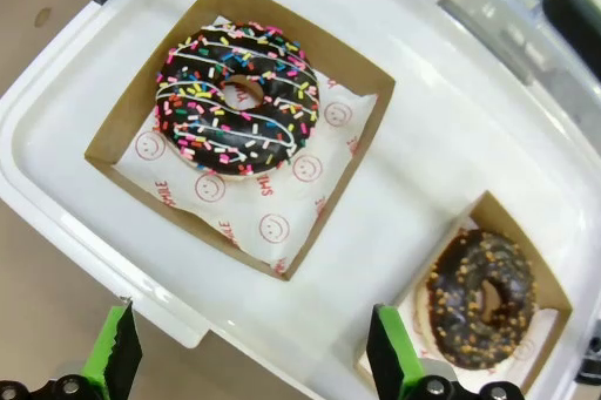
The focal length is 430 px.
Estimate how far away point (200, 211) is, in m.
0.23
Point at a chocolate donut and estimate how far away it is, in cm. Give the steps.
Pixel: (229, 141)
Opposite edges: (156, 99), (318, 99)
Size in the image = 318 − 156 = 162 px
Physical size ≈ 8.9 cm
Distance = focal length × physical size ÷ size in the image = 430 × 8.9 ÷ 162 = 23.6 cm
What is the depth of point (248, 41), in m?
0.23
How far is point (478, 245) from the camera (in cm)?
23.7
